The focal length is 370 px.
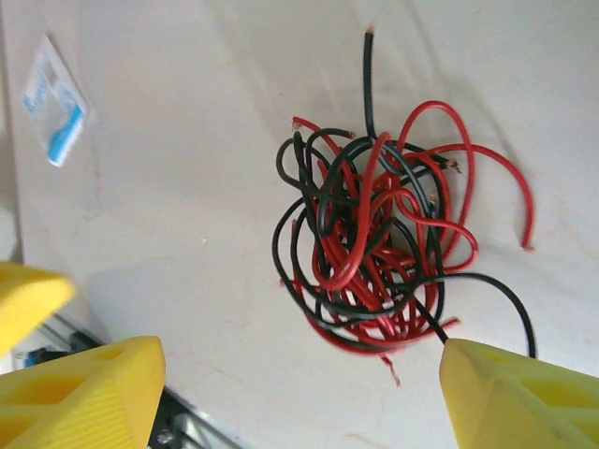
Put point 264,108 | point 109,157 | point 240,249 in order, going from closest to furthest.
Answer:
1. point 264,108
2. point 240,249
3. point 109,157

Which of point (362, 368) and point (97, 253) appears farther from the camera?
point (97, 253)

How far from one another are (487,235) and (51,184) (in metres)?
0.465

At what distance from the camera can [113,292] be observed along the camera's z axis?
39.0 cm

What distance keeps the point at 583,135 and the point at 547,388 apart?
13.0cm

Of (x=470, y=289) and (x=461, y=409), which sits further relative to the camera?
(x=470, y=289)

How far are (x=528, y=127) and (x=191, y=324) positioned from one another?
0.286 meters

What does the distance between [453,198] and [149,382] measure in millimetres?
160

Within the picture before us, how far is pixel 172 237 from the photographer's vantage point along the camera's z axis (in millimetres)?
319

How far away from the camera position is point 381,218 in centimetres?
18.4

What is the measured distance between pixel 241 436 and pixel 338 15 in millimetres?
324

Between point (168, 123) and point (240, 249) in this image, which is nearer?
point (240, 249)

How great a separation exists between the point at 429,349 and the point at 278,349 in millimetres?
111

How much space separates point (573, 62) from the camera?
15.3cm

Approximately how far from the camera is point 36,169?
1.467 feet

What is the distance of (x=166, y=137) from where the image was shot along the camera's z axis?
0.998 ft

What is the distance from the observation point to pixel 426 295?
189 millimetres

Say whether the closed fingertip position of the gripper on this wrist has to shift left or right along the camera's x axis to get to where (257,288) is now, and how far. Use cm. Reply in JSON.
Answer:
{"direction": "left", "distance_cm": 3.1}

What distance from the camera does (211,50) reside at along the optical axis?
262 millimetres

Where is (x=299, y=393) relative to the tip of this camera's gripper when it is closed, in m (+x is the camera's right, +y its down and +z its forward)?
(0.000, 0.089, 0.172)

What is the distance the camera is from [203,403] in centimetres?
33.3

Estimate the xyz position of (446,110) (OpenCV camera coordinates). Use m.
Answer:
(0.071, -0.054, 0.175)

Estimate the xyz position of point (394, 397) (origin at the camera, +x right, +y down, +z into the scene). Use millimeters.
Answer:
(59, 105, 223)

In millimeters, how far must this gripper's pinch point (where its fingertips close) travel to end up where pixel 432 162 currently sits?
126

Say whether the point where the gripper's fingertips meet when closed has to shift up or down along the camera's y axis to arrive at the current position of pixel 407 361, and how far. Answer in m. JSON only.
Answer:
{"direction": "down", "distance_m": 0.047}

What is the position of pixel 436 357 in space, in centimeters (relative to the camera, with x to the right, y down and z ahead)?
(7.8, 7.5, 20.5)

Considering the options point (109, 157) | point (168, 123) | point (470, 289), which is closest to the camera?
point (470, 289)
